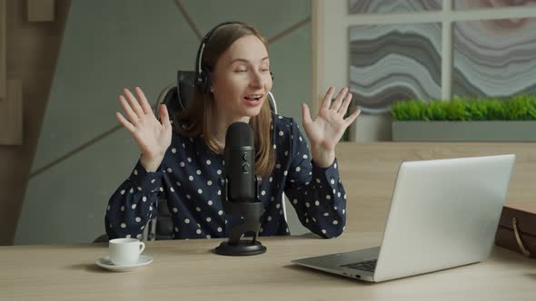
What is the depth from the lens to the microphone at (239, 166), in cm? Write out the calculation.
Edges: (238, 121), (242, 201)
Physical size across the view ≈ 17.6 cm
Size in pixels = √((242 - 238)² + (201 - 121)²) = 80 px
Focal length ≈ 640 px
Depth = focal length × physical size / size in pixels = 640 × 17.6 / 80 = 140.8 cm
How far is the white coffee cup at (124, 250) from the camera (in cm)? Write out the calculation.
Edges: (109, 248), (144, 248)
Physical size across the view ≈ 7.1 cm
Size in pixels = 144 - 109 = 35 px
Depth = focal length × physical size / size in pixels = 640 × 7.1 / 35 = 129.8 cm
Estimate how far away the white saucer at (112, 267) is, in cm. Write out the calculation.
Edges: (95, 264), (152, 261)
Physical size across the view ≈ 11.4 cm
Size in pixels = √((152 - 95)² + (264 - 261)²) = 57 px
Depth = focal length × physical size / size in pixels = 640 × 11.4 / 57 = 128.0 cm
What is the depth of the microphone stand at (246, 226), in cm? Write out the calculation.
Edges: (240, 201), (240, 256)
Physical size across the view ≈ 12.1 cm
Size in pixels = 256 - 201 = 55 px
Depth = focal length × physical size / size in pixels = 640 × 12.1 / 55 = 140.8 cm
